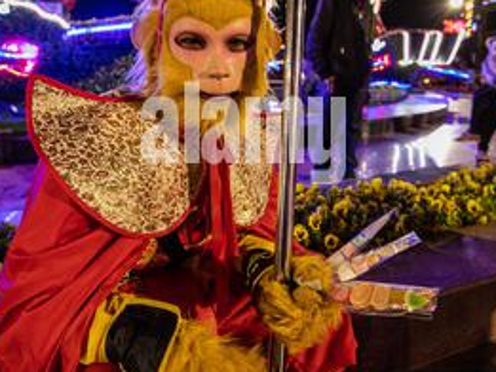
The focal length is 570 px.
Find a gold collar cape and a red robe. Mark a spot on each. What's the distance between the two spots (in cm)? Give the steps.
Gold collar cape: at (122, 166), depth ≈ 108.8 cm
Red robe: at (50, 365), depth ≈ 94.7 cm
Difference in the image plane ≈ 34.1 cm
Depth difference = 108.8 − 94.7 = 14.1 cm
Straight-line distance = √(difference in the image plane² + depth difference²) = √(34.1² + 14.1²) = 36.9 cm
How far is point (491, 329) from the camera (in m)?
1.846
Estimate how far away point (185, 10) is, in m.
1.148
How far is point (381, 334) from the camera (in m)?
1.586
